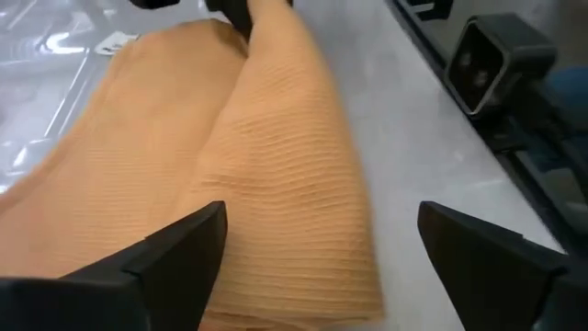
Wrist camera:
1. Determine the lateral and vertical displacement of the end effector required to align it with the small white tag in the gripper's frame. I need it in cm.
Left by 21.9 centimeters and up by 6.8 centimeters
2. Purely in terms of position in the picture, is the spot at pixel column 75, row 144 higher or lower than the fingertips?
Higher
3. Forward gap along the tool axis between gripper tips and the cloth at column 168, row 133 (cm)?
10.6 centimeters
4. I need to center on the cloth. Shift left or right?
Left
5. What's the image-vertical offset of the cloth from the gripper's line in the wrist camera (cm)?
Up by 0.8 centimeters
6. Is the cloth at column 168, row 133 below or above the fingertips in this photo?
Above
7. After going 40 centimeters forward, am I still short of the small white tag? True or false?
False
